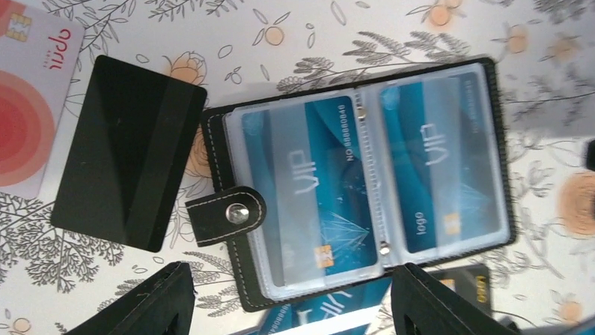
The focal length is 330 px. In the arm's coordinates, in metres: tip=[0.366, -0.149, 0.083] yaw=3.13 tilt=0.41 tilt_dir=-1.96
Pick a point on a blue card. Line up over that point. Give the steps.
Blue card: at (321, 317)
Where the gripper would land: (274, 228)
Error right in the picture: about 0.026 m
Error up in the picture: about -0.053 m
Picture right, in the arm's axes = (cos(yaw), sin(yaw)) = (cos(3.13), sin(3.13)) = (-1.000, 0.012)
Picture up, in the arm's axes = (-sin(yaw), cos(yaw)) = (-0.012, -1.000)
Move = error right * picture right + error up * picture up = 0.026 * (-1.000, 0.012) + (-0.053) * (-0.012, -1.000) = (-0.025, 0.053) m
New position = tip + move = (0.366, -0.149) + (-0.025, 0.053) = (0.341, -0.096) m
Distance to move = sqrt((-0.025)^2 + 0.053^2) = 0.059 m
Lined up before the move (within 0.02 m)? 0.059 >= 0.02, so no
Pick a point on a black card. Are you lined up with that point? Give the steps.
Black card: at (126, 153)
Where the gripper would land: (274, 228)
Error right in the picture: about -0.069 m
Error up in the picture: about 0.037 m
Picture right, in the arm's axes = (cos(yaw), sin(yaw)) = (cos(3.13), sin(3.13)) = (-1.000, 0.012)
Picture up, in the arm's axes = (-sin(yaw), cos(yaw)) = (-0.012, -1.000)
Move = error right * picture right + error up * picture up = -0.069 * (-1.000, 0.012) + 0.037 * (-0.012, -1.000) = (0.069, -0.038) m
New position = tip + move = (0.366, -0.149) + (0.069, -0.038) = (0.435, -0.187) m
Distance to move = sqrt(0.069^2 + (-0.038)^2) = 0.079 m
Lined up (within 0.02 m)? 0.079 >= 0.02, so no
